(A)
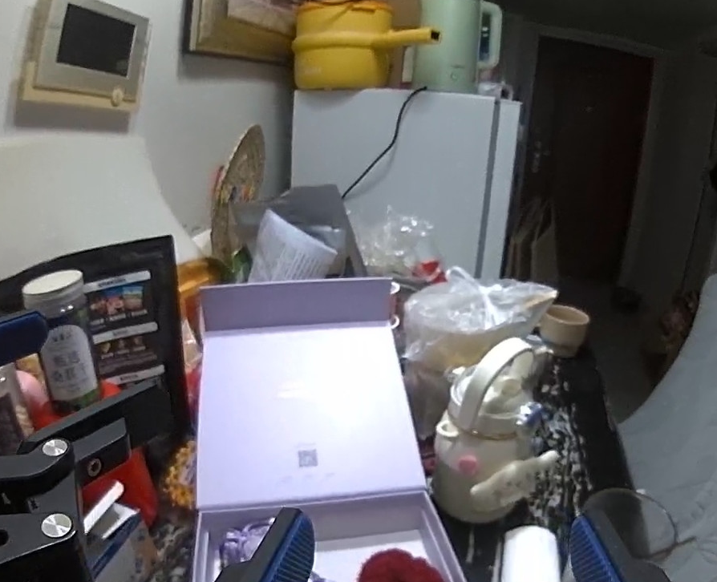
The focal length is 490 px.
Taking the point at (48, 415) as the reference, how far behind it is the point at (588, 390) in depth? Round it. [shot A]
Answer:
34 cm
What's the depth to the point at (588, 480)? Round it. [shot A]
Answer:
52 cm
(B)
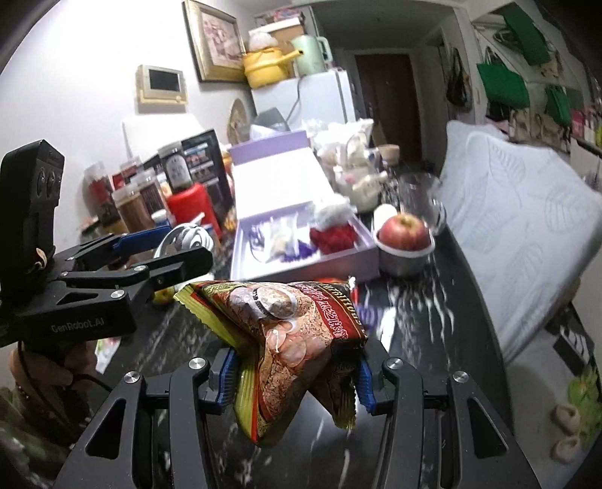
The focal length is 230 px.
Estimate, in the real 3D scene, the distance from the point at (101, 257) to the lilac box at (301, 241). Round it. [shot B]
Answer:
37 cm
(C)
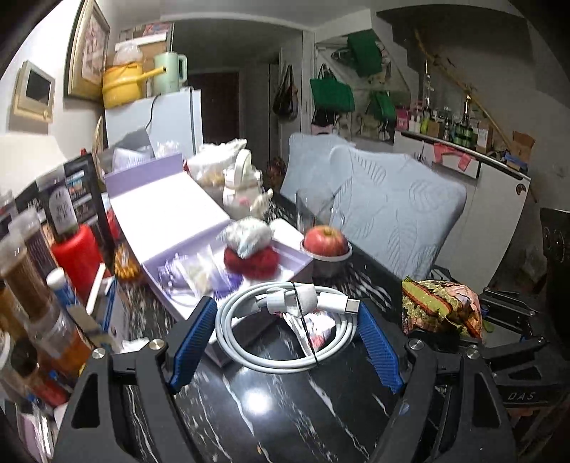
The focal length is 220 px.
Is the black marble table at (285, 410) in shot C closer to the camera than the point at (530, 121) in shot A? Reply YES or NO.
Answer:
YES
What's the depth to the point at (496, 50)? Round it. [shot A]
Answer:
106 cm
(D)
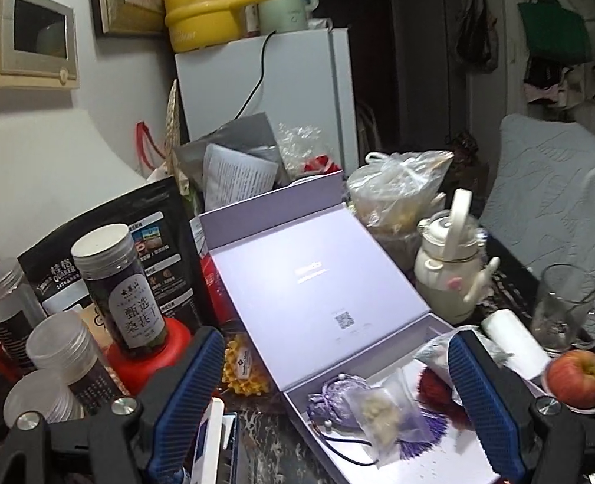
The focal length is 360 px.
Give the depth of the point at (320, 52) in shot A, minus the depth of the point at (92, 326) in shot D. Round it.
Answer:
65 cm
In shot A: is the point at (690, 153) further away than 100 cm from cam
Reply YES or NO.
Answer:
YES
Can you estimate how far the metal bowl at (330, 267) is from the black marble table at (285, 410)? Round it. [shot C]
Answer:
24 cm
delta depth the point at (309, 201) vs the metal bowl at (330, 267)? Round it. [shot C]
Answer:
7 cm
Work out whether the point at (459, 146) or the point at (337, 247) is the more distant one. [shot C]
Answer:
The point at (459, 146)
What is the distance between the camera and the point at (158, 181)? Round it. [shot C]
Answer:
47 cm
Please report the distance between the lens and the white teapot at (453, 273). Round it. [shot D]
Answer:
44 cm
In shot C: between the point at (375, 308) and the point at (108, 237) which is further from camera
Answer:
The point at (108, 237)
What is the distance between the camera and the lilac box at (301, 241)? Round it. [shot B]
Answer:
46 cm
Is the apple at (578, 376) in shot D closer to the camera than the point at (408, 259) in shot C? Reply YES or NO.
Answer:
YES
